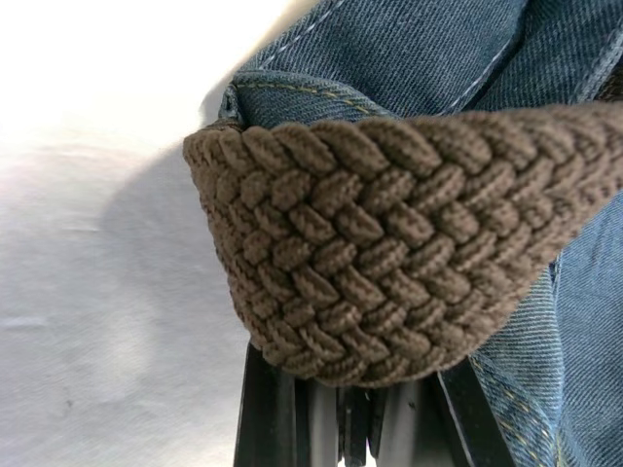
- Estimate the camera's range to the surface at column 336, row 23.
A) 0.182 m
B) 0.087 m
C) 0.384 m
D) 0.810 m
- B)
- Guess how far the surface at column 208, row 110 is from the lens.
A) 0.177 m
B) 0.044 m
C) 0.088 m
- C)
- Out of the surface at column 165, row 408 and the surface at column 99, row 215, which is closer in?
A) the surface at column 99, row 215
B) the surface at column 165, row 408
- A)
